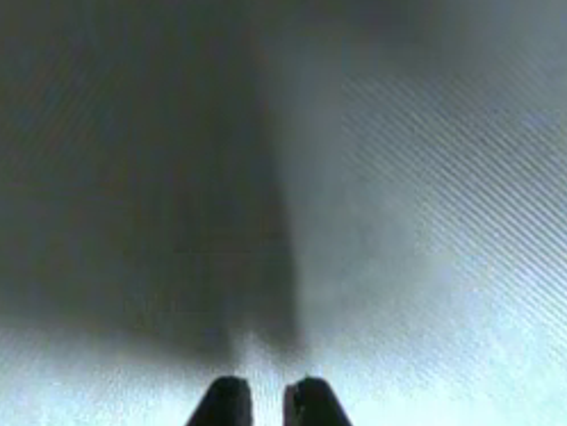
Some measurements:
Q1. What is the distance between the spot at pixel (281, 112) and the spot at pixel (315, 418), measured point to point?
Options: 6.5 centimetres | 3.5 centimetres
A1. 6.5 centimetres

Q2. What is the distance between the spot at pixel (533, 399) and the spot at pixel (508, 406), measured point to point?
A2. 0.5 centimetres

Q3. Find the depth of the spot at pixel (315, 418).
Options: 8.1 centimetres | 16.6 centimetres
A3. 8.1 centimetres

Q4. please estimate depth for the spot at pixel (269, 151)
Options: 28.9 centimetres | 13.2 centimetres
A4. 13.2 centimetres

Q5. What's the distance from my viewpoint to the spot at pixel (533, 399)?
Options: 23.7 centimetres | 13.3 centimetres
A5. 13.3 centimetres

